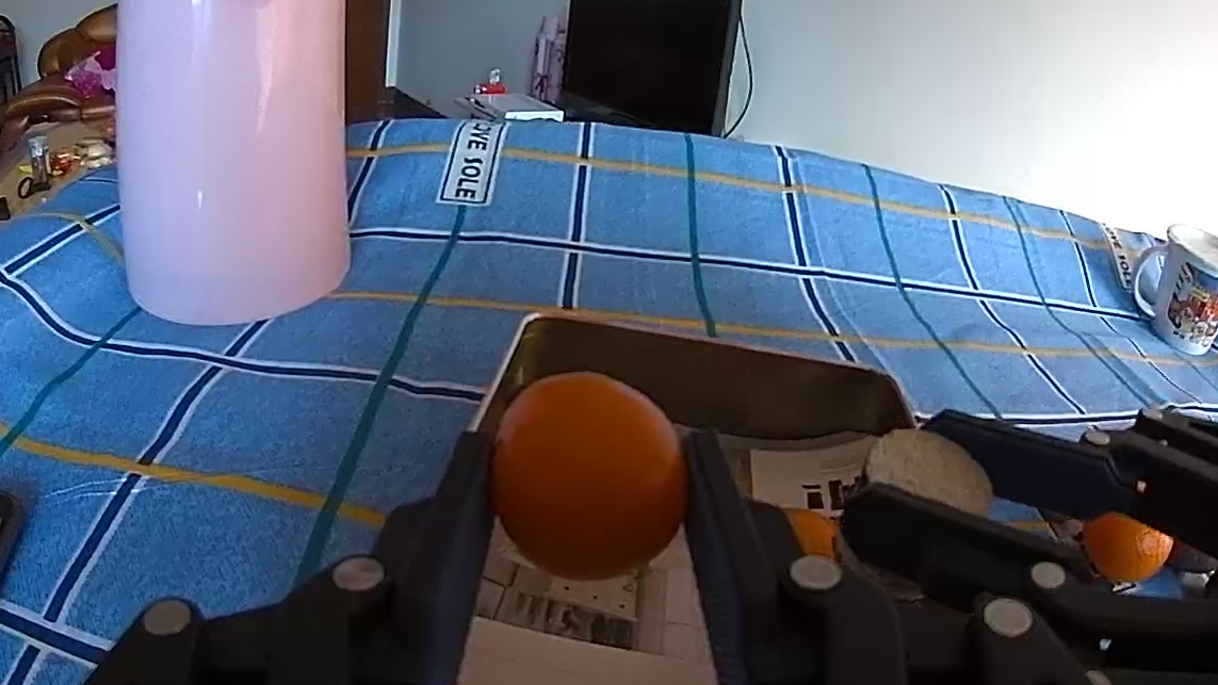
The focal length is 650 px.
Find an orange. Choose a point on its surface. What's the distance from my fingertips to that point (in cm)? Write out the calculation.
Where the fingertips would meet: pixel (585, 455), depth ≈ 13.1 cm
Orange: pixel (590, 477), depth ≈ 10.2 cm
Ahead = object depth − fingertip depth = 10.2 − 13.1 = -2.9 cm
Right of the fingertips ≈ 0.1 cm
Down from the fingertips ≈ -0.4 cm
Distance = √(ahead² + right² + down²) = √((-2.9)² + 0.1² + (-0.4)²) = 2.9 cm
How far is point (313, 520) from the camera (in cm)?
19.1
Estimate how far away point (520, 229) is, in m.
0.419
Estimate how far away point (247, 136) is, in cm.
27.1
